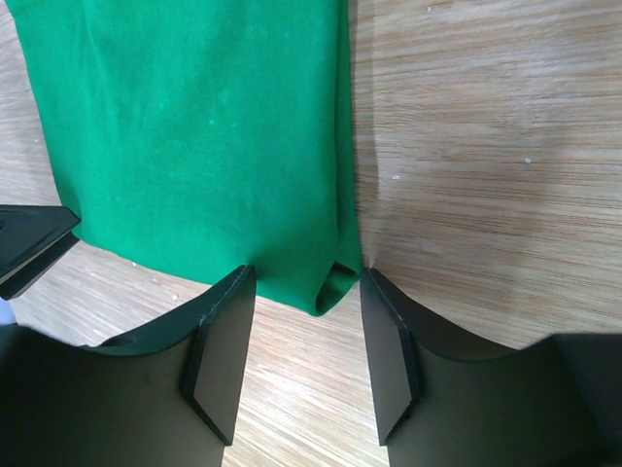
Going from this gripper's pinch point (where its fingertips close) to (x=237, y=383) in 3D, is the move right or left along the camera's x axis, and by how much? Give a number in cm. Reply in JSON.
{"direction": "left", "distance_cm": 2.1}

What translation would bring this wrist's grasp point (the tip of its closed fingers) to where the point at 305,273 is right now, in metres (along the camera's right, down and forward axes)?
(0.000, -0.002, 0.002)

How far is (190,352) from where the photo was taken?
75 millimetres

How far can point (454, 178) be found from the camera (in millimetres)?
121

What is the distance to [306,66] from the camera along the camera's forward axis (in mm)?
126

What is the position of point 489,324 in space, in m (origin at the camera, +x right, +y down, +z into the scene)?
(0.060, 0.031, 0.129)

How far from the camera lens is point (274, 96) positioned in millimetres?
136

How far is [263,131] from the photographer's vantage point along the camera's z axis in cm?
14.3

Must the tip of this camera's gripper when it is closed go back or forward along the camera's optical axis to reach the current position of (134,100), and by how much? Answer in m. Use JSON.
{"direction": "forward", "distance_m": 0.033}

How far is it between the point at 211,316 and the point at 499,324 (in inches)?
3.71

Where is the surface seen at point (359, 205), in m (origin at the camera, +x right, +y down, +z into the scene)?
(0.018, -0.010, 0.145)

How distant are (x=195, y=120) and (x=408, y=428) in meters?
0.141

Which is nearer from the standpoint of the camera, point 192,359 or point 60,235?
point 192,359

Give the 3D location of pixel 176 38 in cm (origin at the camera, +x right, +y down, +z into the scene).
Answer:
(-5.6, -8.0, 15.4)

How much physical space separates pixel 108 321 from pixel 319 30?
0.317m

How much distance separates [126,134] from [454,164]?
0.159 m

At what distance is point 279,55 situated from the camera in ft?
0.425

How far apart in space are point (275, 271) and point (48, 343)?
0.400ft

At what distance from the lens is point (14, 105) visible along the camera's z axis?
31.0 cm

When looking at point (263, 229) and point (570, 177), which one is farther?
point (263, 229)

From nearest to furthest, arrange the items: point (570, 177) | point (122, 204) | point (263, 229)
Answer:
point (570, 177), point (263, 229), point (122, 204)

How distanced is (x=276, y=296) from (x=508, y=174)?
0.337ft

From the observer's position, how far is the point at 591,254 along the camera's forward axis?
10.5 cm

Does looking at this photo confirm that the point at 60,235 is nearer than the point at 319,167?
No

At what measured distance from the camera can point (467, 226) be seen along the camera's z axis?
0.123 m

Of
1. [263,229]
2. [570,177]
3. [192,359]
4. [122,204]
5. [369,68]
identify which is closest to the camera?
[192,359]

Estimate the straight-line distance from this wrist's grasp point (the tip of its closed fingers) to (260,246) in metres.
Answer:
0.025
